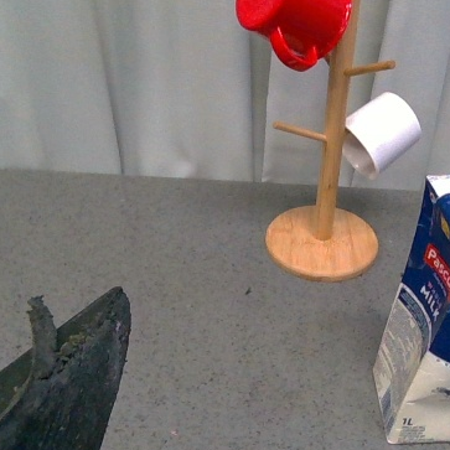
The horizontal offset in the image from the tool tip to the small white cup at column 382, row 128 is 87 millimeters to the right.
The red mug lies ahead of the gripper tips, along the gripper axis, by 328 millimeters.
For a straight-on approach to the red mug, shift the end effector 2 millimeters to the left and 19 millimeters up.
